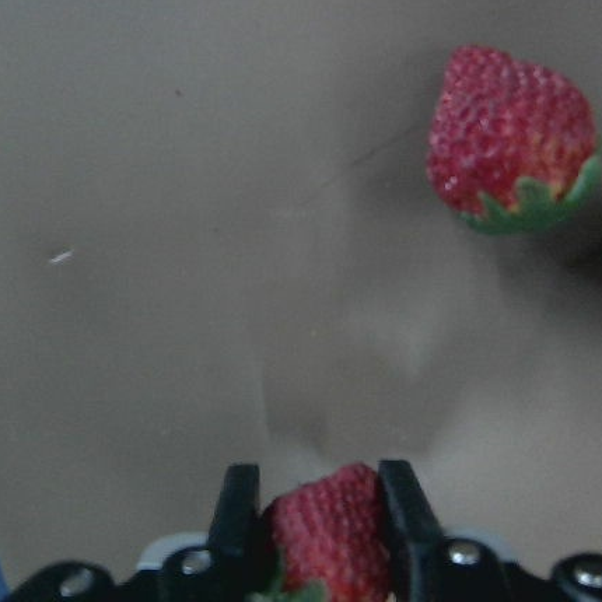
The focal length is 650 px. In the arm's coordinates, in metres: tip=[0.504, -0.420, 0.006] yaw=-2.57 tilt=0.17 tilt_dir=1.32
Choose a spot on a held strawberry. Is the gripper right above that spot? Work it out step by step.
Held strawberry: pixel (333, 557)
Going straight down, the gripper lands at: (316, 502)
Gap right in the picture ≈ 0.005 m
Gap up in the picture ≈ 0.005 m, ignoring height (the point only appears below the landing spot because of the viewpoint)
Picture right, in the arm's axes = (cos(yaw), sin(yaw)) = (cos(-2.57), sin(-2.57)) = (-0.841, -0.541)
Picture up, in the arm's axes = (-sin(yaw), cos(yaw)) = (0.541, -0.841)
Move = gap right × picture right + gap up × picture up = 0.005 × (-0.841, -0.541) + 0.005 × (0.541, -0.841) = (-0.001, -0.007) m
New position = tip + move = (0.504, -0.420) + (-0.001, -0.007) = (0.503, -0.427) m
Distance to move = √((-0.001)² + (-0.007)²) = 0.007 m
Lined up (within 0.02 m)? 0.007 < 0.02, so yes
